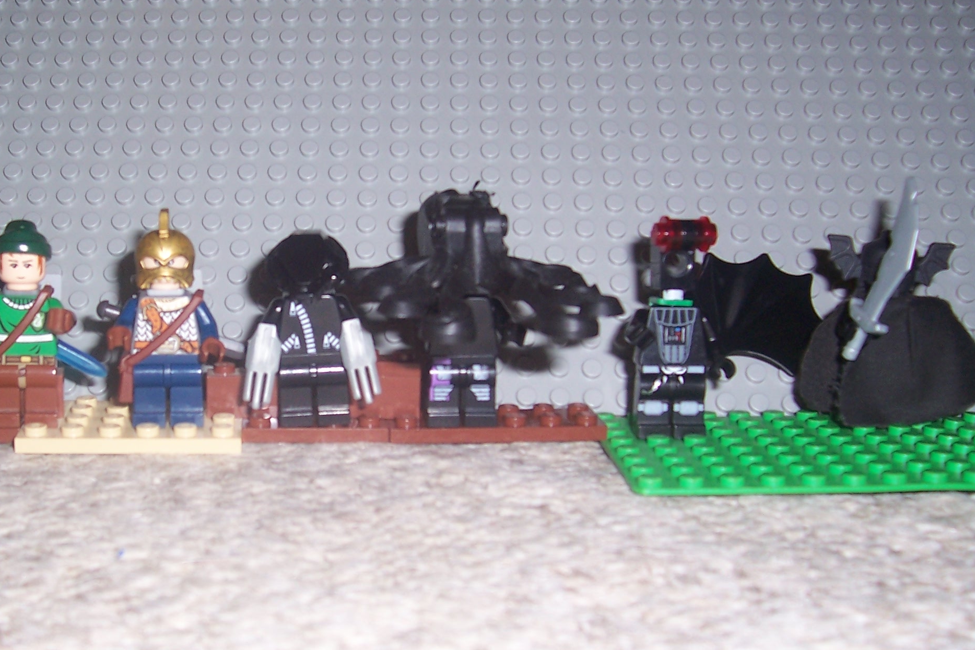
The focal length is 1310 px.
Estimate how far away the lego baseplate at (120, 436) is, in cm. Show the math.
Opposite edges: (20, 429), (240, 427)
True size ≈ 4.9 cm
Size in the image = √((240 − 20)² + (429 − 427)²) = 220 px
Depth = focal length × true size ÷ size in the image = 1310 × 4.9 ÷ 220 = 29.2 cm
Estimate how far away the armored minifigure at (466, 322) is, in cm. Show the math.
Opposite edges: (425, 426), (585, 282)
True size ≈ 4.7 cm
Size in the image = √((585 − 425)² + (426 − 282)²) = 215 px
Depth = focal length × true size ÷ size in the image = 1310 × 4.7 ÷ 215 = 28.6 cm
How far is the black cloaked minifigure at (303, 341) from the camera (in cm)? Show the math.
Opposite edges: (311, 233), (311, 426)
True size ≈ 4.2 cm
Size in the image = 426 − 233 = 193 px
Depth = focal length × true size ÷ size in the image = 1310 × 4.2 ÷ 193 = 28.5 cm
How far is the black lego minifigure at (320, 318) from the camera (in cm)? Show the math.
Opposite edges: (309, 233), (309, 427)
True size ≈ 4.2 cm
Size in the image = 427 − 233 = 194 px
Depth = focal length × true size ÷ size in the image = 1310 × 4.2 ÷ 194 = 28.4 cm
